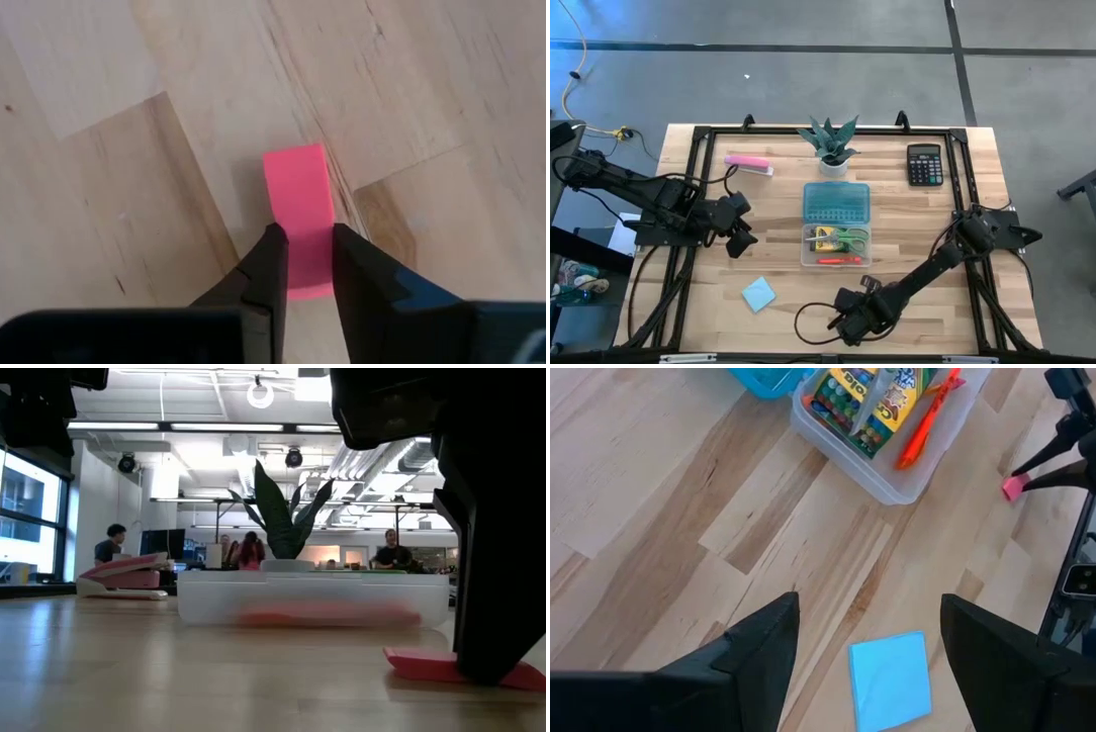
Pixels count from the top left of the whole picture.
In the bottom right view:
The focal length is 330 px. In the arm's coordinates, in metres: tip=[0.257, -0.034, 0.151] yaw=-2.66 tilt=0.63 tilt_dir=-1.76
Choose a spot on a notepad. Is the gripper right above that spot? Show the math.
Notepad: at (892, 679)
Where the gripper would land: (773, 602)
Offset right in the picture ≈ 0.108 m
Offset up in the picture ≈ -0.069 m
Picture right, in the arm's axes = (cos(yaw), sin(yaw)) = (cos(-2.66), sin(-2.66)) = (-0.886, -0.463)
Picture up, in the arm's axes = (-sin(yaw), cos(yaw)) = (0.463, -0.886)
Move = offset right * picture right + offset up * picture up = 0.108 * (-0.886, -0.463) + (-0.069) * (0.463, -0.886) = (-0.128, 0.011) m
Goal = tip + move = (0.257, -0.034) + (-0.128, 0.011) = (0.129, -0.023) m
Distance to move = sqrt((-0.128)^2 + 0.011^2) = 0.128 m
Lined up (within 0.02 m)? 0.128 >= 0.02, so no
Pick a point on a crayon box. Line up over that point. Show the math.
Crayon box: at (900, 404)
Where the gripper would land: (773, 602)
Offset right in the picture ≈ 0.094 m
Offset up in the picture ≈ 0.166 m
Picture right, in the arm's axes = (cos(yaw), sin(yaw)) = (cos(-2.66), sin(-2.66)) = (-0.886, -0.463)
Picture up, in the arm's axes = (-sin(yaw), cos(yaw)) = (0.463, -0.886)
Move = offset right * picture right + offset up * picture up = 0.094 * (-0.886, -0.463) + 0.166 * (0.463, -0.886) = (-0.006, -0.191) m
Goal = tip + move = (0.257, -0.034) + (-0.006, -0.191) = (0.251, -0.225) m
Distance to move = sqrt((-0.006)^2 + (-0.191)^2) = 0.191 m
Lined up before moving (within 0.02 m)? 0.191 >= 0.02, so no
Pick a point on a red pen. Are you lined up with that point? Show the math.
Red pen: at (926, 424)
Where the gripper would land: (773, 602)
Offset right in the picture ≈ 0.141 m
Offset up in the picture ≈ 0.172 m
Picture right, in the arm's axes = (cos(yaw), sin(yaw)) = (cos(-2.66), sin(-2.66)) = (-0.886, -0.463)
Picture up, in the arm's axes = (-sin(yaw), cos(yaw)) = (0.463, -0.886)
Move = offset right * picture right + offset up * picture up = 0.141 * (-0.886, -0.463) + 0.172 * (0.463, -0.886) = (-0.045, -0.218) m
Goal = tip + move = (0.257, -0.034) + (-0.045, -0.218) = (0.212, -0.252) m
Distance to move = sqrt((-0.045)^2 + (-0.218)^2) = 0.223 m
Lined up (within 0.02 m)? 0.223 >= 0.02, so no
